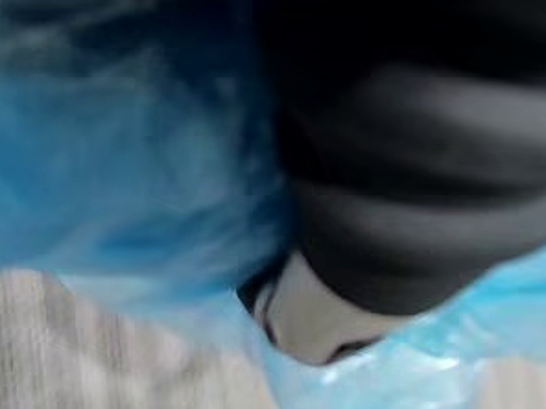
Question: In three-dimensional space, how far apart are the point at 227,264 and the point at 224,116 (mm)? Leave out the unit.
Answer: 29

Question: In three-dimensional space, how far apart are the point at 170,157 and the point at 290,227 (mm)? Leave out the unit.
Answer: 22

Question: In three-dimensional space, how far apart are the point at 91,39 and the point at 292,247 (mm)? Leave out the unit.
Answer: 41

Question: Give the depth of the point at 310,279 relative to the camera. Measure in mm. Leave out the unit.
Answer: 82

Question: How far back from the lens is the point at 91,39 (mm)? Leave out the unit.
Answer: 78

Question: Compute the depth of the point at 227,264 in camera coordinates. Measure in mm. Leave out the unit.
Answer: 98

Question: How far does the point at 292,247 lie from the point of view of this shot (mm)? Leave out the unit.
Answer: 89

